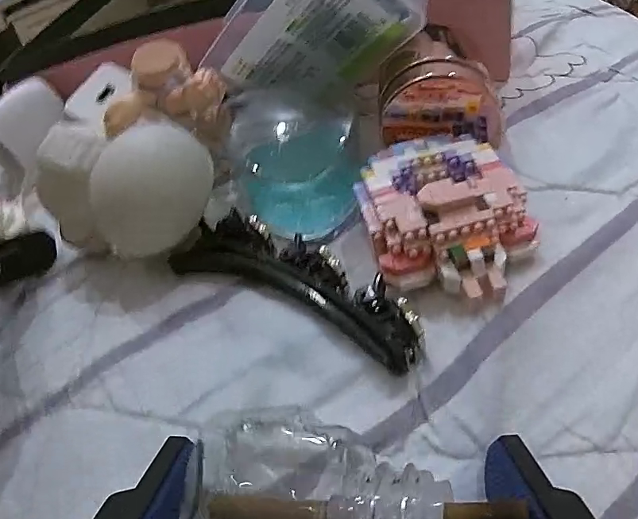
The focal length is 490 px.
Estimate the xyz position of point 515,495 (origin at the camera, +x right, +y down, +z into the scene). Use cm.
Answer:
(4.0, 4.7, 8.6)

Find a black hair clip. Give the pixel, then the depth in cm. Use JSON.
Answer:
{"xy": [319, 285], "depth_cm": 14.1}

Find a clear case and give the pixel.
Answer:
[326,7]

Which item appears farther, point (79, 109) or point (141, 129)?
point (79, 109)

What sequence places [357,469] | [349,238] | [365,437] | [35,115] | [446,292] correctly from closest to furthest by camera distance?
[357,469]
[365,437]
[446,292]
[349,238]
[35,115]

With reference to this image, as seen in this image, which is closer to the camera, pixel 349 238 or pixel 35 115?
pixel 349 238

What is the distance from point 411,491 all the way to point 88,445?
0.313 ft

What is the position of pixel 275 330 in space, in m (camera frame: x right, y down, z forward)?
(-0.013, 0.021, 0.143)

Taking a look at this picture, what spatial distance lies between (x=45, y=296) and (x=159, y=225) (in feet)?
0.21

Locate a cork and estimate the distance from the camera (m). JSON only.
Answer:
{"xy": [303, 516], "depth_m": 0.087}

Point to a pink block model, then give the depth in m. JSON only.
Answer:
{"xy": [446, 206], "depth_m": 0.136}

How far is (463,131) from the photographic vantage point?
16.1 cm

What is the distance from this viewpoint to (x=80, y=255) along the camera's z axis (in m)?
0.18

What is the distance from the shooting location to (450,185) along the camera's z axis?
139mm

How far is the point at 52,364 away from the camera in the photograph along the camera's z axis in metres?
0.15

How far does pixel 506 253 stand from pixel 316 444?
8.0 cm

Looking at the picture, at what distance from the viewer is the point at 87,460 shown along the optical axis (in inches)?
4.83

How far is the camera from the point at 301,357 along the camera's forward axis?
13.5cm

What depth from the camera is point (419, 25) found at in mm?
176

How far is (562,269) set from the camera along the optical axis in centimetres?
13.9

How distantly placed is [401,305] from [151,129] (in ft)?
0.33
